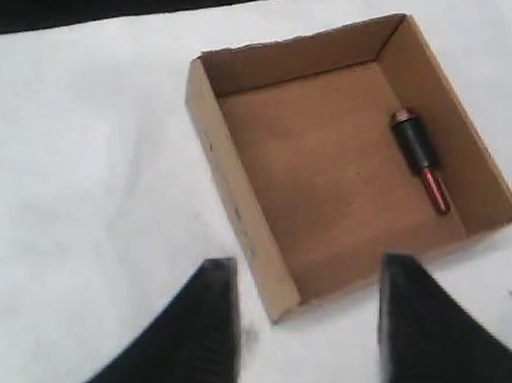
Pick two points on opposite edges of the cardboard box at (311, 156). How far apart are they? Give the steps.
True size ≈ 15.5 cm
Opposite edges: (221, 194), (457, 96)
Size in the image = √((457 - 221)² + (194 - 96)²) = 256 px
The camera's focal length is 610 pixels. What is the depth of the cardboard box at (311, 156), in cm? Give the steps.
Distance = focal length · true size / size in the image = 610 · 15.5 / 256 = 36.9 cm
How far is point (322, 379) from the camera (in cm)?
33.1
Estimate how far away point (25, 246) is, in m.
0.324
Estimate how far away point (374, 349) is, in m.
0.345
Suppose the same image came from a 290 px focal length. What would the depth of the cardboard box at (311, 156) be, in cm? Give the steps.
Distance = focal length · true size / size in the image = 290 · 15.5 / 256 = 17.6 cm
